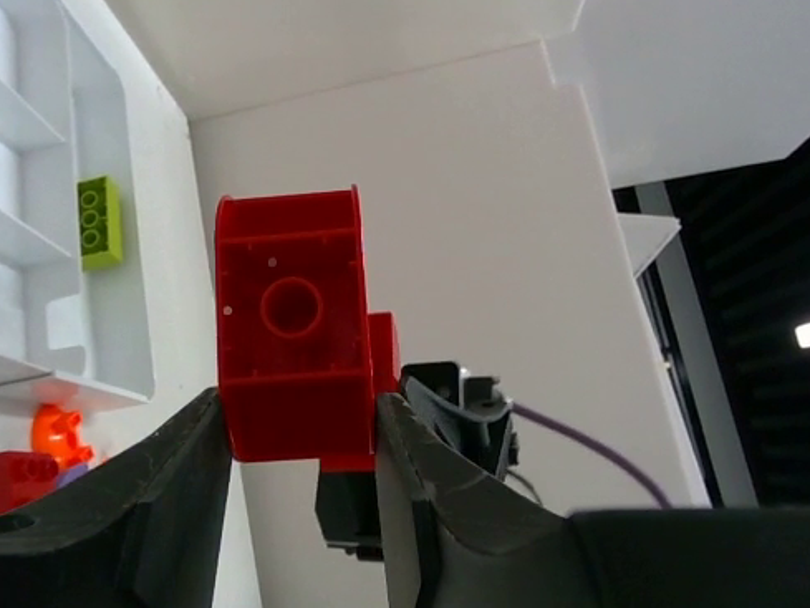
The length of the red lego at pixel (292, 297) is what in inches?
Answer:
2.3 inches.
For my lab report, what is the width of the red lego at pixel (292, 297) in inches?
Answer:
1.3 inches.
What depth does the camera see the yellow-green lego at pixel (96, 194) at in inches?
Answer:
18.7 inches.
